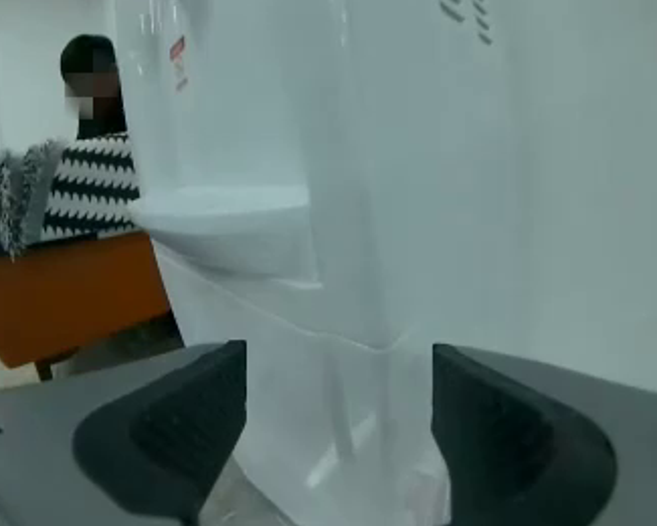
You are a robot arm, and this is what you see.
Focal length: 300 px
Question: What's the distance to the point at (94, 116) from the camera position?
Answer: About 860 millimetres.

Question: Say whether the point at (391, 209) sits closer to the lens than the point at (265, 69) does. True or false?
Answer: True.

Question: Can you measure the point at (255, 116) to the point at (391, 209)?
Answer: About 100 millimetres.

